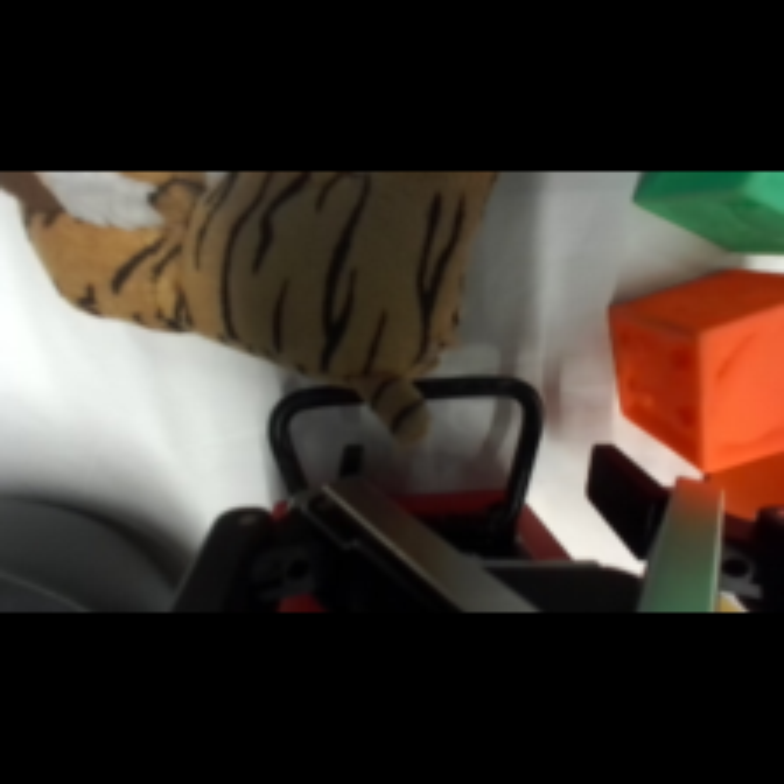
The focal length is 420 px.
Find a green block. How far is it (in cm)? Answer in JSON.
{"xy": [736, 211], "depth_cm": 14.0}
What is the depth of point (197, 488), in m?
0.199
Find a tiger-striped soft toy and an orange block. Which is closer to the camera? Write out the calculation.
Tiger-striped soft toy: at (348, 278), depth ~ 11.2 cm
Orange block: at (698, 365), depth ~ 14.7 cm
Compare the depths: 11.2 < 14.7
Closer to the camera: tiger-striped soft toy
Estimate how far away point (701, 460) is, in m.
0.159
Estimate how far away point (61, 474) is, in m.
0.191
